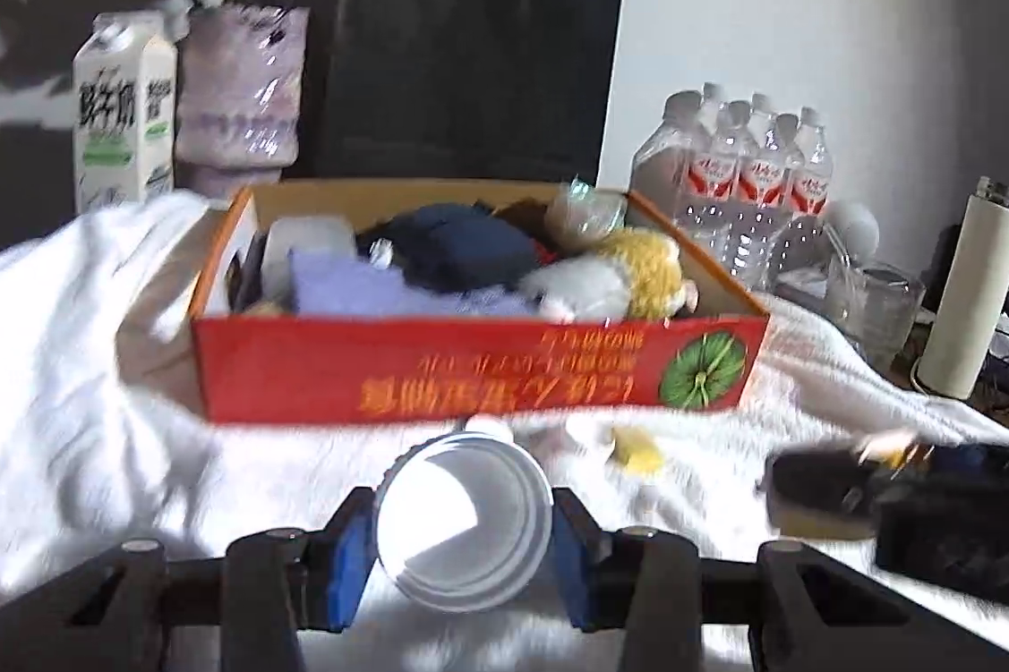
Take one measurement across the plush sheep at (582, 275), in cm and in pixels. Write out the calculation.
Real size ≈ 10.0 cm
Edge pixels: (522, 278), (681, 272)
Size in pixels = sqrt((681 - 522)^2 + (278 - 272)^2) = 159 px
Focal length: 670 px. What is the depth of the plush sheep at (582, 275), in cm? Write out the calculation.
Depth = focal length * real size / size in pixels = 670 * 10.0 / 159 = 42.1 cm
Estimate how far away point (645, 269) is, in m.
0.398
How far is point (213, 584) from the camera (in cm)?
8.6
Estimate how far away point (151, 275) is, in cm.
42.8
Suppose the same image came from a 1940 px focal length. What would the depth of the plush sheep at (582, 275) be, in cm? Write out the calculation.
Depth = focal length * real size / size in pixels = 1940 * 10.0 / 159 = 122.0 cm
